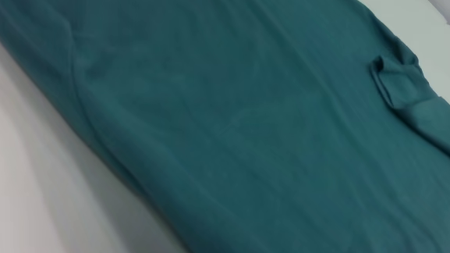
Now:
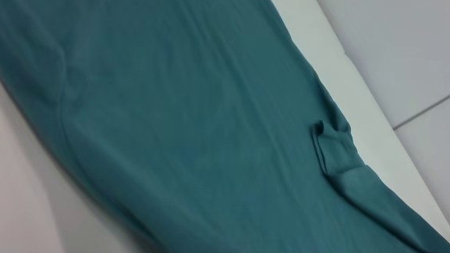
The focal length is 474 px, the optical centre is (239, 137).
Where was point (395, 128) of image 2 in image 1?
out of view
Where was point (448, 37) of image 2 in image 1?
out of view
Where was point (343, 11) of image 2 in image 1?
out of view
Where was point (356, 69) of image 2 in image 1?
out of view
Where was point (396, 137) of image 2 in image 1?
out of view
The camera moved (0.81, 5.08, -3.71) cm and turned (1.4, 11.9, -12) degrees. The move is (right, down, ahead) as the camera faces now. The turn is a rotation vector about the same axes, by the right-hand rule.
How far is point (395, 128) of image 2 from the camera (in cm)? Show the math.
Same point in image 1: out of view, so can't triangulate
Depth by eye ≈ 95.7 cm
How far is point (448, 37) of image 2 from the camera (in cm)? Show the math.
Same point in image 1: out of view, so can't triangulate
Depth by eye ≈ 91.5 cm
